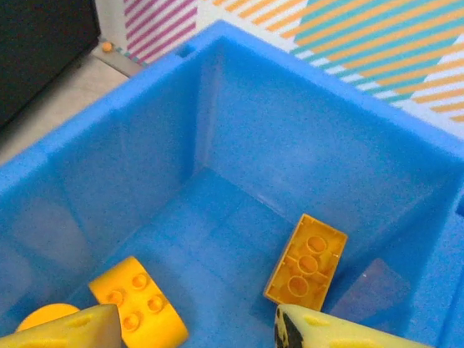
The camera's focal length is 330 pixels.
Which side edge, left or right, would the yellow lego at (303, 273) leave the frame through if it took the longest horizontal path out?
left
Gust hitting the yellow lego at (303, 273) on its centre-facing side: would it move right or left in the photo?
right
